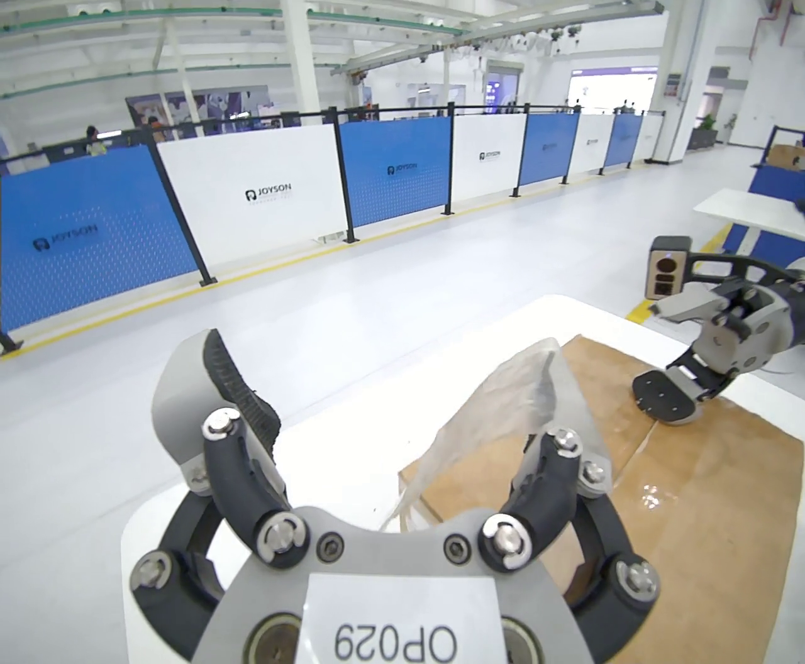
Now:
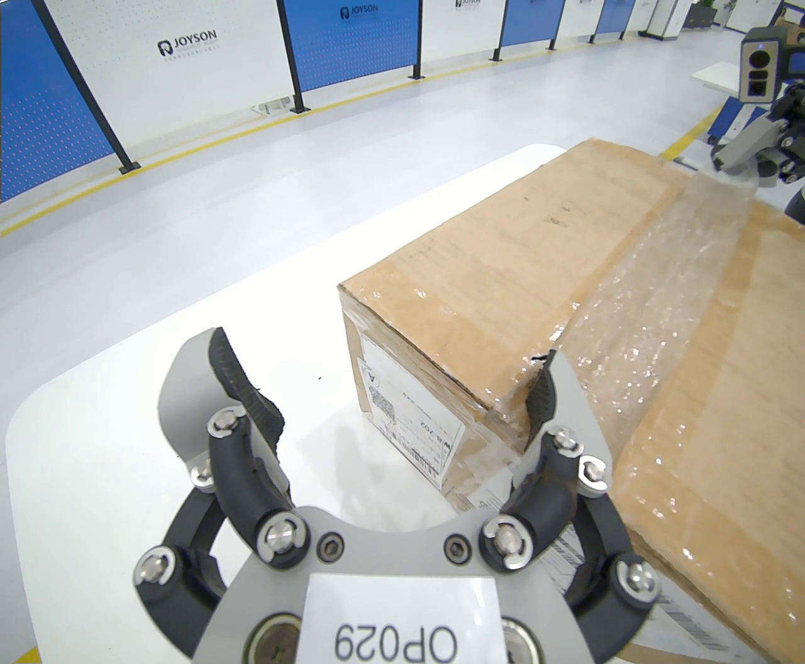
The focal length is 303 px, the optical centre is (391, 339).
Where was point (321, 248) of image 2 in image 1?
[376, 390]
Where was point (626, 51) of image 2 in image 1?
[633, 178]
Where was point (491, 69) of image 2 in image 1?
[511, 204]
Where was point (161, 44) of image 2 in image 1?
[248, 192]
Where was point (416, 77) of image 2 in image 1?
[447, 213]
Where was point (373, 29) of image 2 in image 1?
[412, 181]
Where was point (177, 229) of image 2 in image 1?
[241, 335]
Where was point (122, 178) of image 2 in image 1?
[201, 289]
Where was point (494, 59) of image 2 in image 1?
[514, 195]
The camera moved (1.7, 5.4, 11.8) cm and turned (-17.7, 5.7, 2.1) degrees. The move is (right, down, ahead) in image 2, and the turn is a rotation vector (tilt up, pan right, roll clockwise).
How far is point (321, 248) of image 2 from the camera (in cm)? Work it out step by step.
Match in image 1: (376, 390)
Lens distortion: small
Without the rotation = (376, 390) rotated by (17.7, -5.7, -2.1) degrees = (346, 297)
Disparity in y = 297 − 248 = 49 px
Pixels from centre = 297 − 339 = -42 px
Depth = (focal length × move down − pixels from centre × move ahead) ÷ disparity = (303 × 5.4 − (-42) × 11.8) ÷ 49 = (1636.2 − (-495.6)) ÷ 49 = 2131.8 ÷ 49 = 43.5 cm
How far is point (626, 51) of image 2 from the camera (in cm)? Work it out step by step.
Match in image 1: (633, 178)
Lens distortion: too large to triangulate
Depth by eye ≈ 398.5 cm
